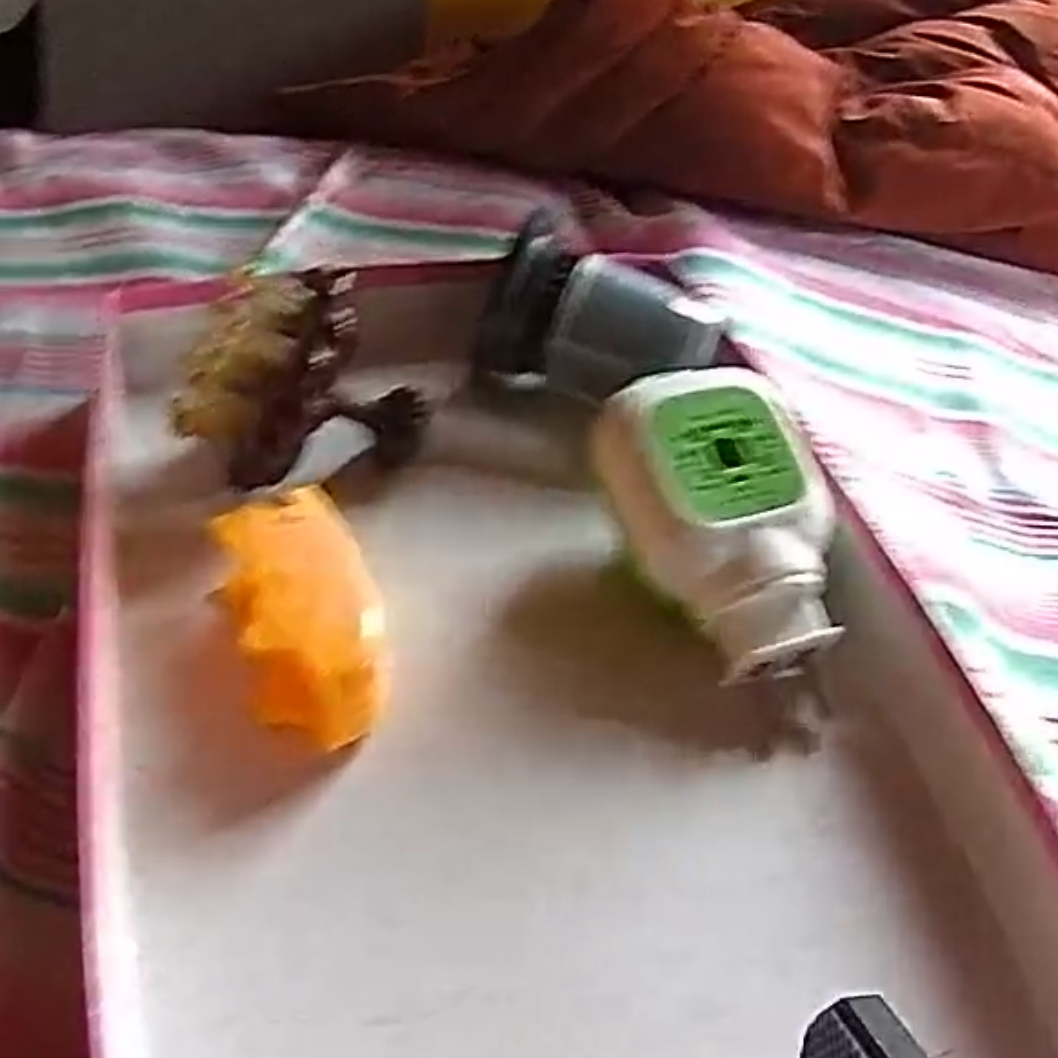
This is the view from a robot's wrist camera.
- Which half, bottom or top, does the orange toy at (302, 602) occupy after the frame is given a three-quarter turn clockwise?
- Bottom
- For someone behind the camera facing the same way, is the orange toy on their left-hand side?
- Yes
